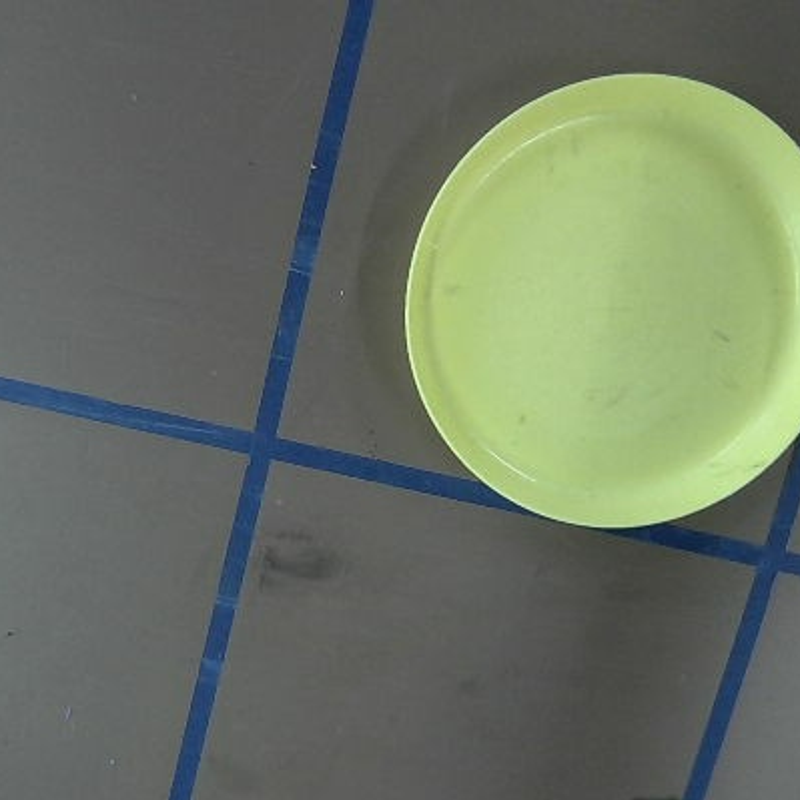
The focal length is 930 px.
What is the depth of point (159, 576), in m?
0.420
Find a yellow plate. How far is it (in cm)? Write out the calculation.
Pixel: (626, 301)
Opposite edges: (626, 75), (626, 526)
Apparent span = 526 - 75 = 451 px
Physical span ~ 18.6 cm
Distance = focal length * physical span / apparent span = 930 * 18.6 / 451 = 38.4 cm
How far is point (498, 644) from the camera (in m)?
0.428
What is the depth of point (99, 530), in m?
0.416
